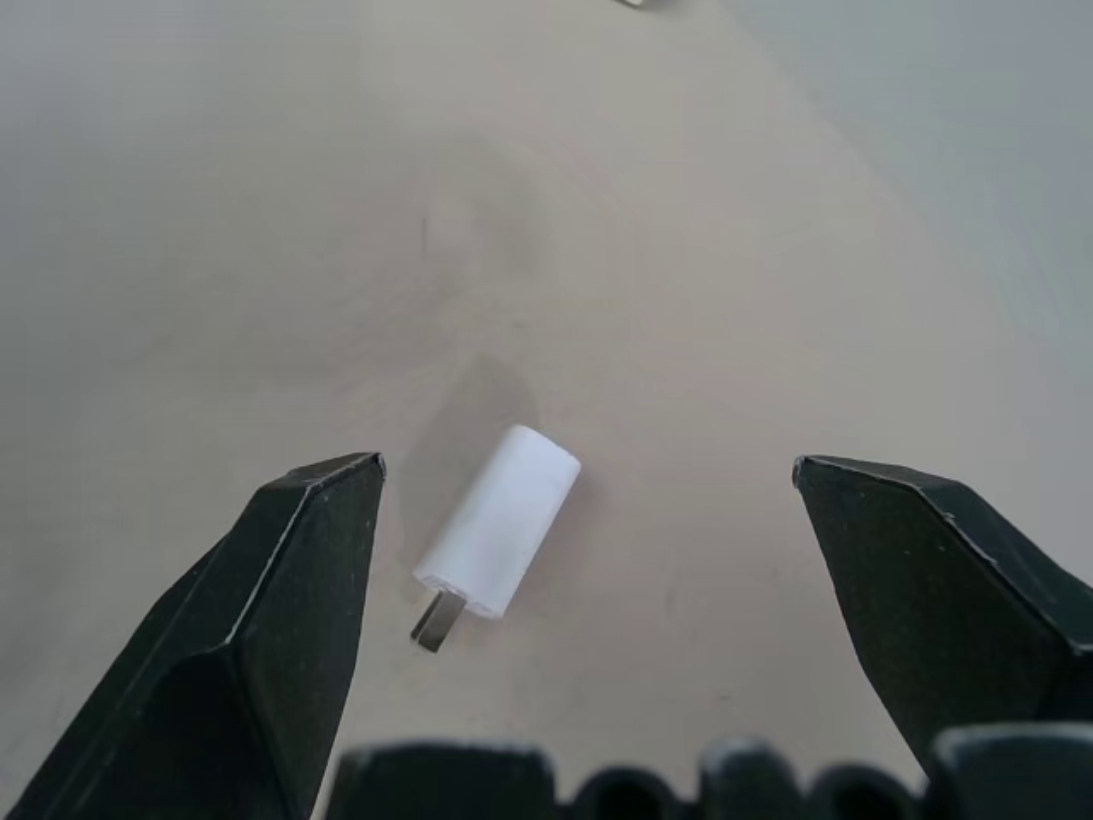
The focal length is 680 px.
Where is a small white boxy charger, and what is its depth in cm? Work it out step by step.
Pixel: (499, 520)
Edges: (449, 519), (527, 570)
Size in the image = sqrt((527 - 449)^2 + (570 - 519)^2) = 93 px
Real size: about 2.3 cm
Depth = focal length * real size / size in the image = 680 * 2.3 / 93 = 16.8 cm
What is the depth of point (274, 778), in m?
0.064
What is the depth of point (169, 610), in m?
0.062
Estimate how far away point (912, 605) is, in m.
0.075
